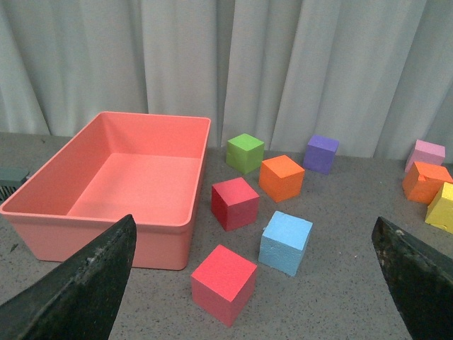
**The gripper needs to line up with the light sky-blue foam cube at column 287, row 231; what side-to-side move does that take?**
77 millimeters right

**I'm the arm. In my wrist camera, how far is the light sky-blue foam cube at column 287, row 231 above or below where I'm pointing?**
207 millimeters down

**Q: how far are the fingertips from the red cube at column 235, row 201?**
About 354 millimeters

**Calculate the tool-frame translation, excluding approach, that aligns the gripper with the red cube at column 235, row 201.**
5 millimeters right, then 198 millimeters down

